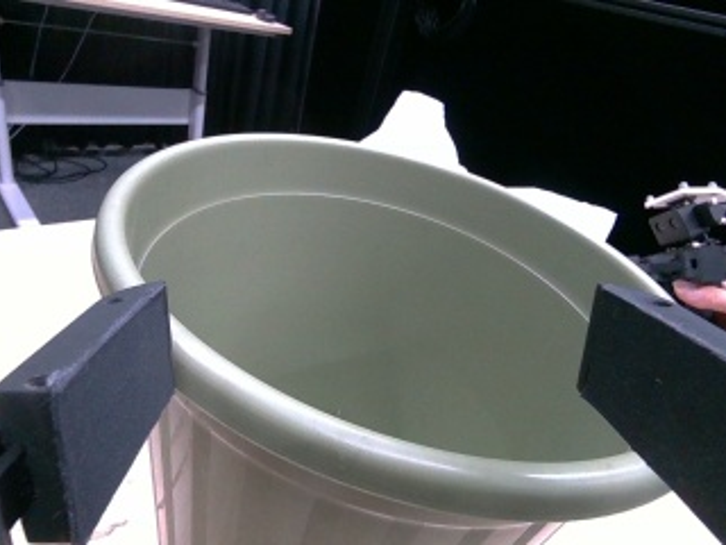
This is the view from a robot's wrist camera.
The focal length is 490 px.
Operator: Tell me: the spot at pixel <116, 353> or the spot at pixel <529, 235>, which is nearer the camera? Tell me briefly.
Robot: The spot at pixel <116, 353>, I think.
Operator: Assess if the spot at pixel <148, 32> is at a larger distance from the camera than the spot at pixel <289, 164>. (Y/N)
Robot: Y
Operator: how far away is the spot at pixel <169, 246> from the camera in this shot
(Unit: cm) Answer in a sentence.
Robot: The spot at pixel <169, 246> sits about 20.1 cm away.
Operator: In this picture, how far from the camera is the spot at pixel <293, 325>? (Unit: cm) Tell me briefly.
Robot: 26.4 cm from the camera.
Operator: need distance the spot at pixel <289, 164> to the spot at pixel <171, 257>
(Unit: cm) Answer in a sentence.
Robot: That's roughly 8.0 cm.
Operator: How far into the scene is the spot at pixel <171, 257>, counting from the camera? (Unit: cm) Answer in a sentence.
Robot: It's 20.3 cm away.
